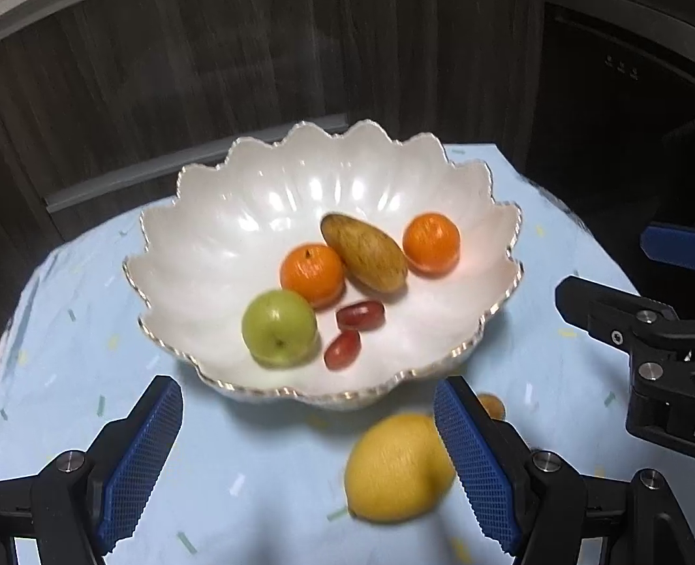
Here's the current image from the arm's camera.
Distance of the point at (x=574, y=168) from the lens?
66.4 centimetres.

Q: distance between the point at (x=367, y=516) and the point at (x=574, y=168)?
73.0 centimetres.

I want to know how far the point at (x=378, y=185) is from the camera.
36.5 centimetres.

